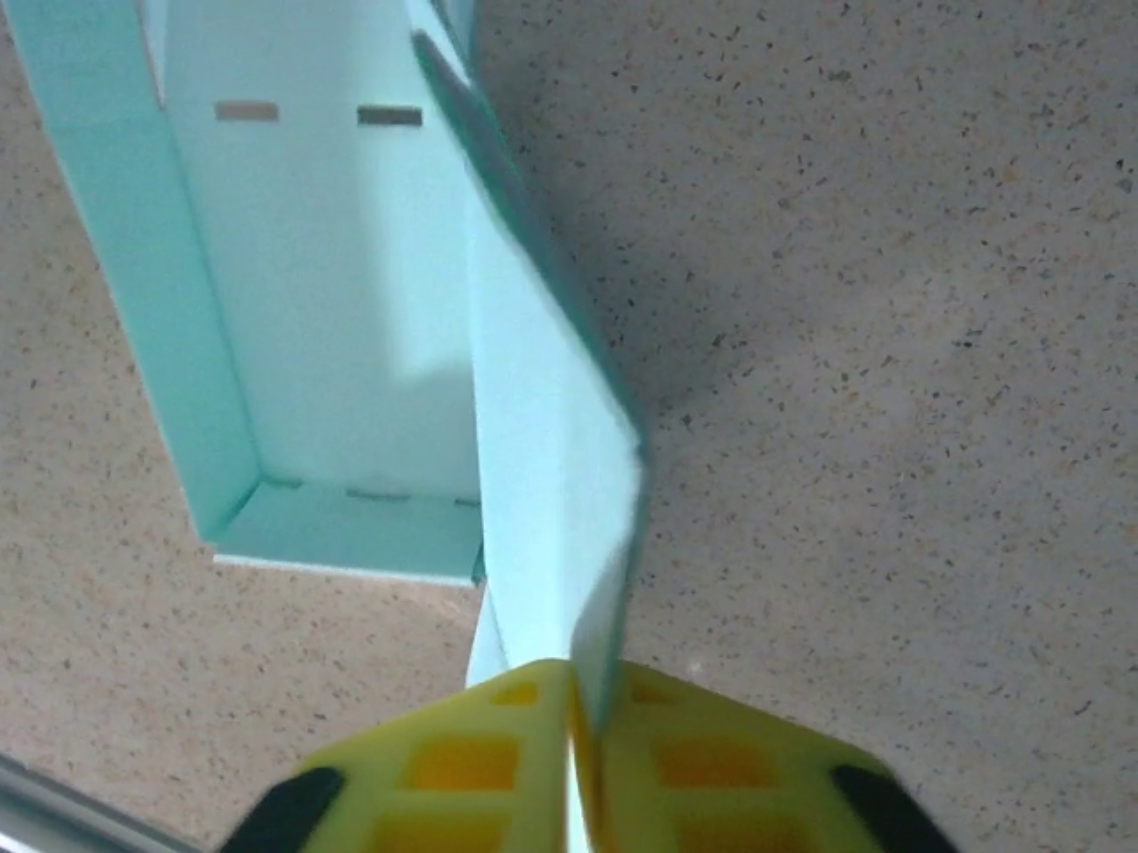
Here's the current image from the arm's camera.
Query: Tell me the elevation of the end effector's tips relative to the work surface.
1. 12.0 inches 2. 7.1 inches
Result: 2
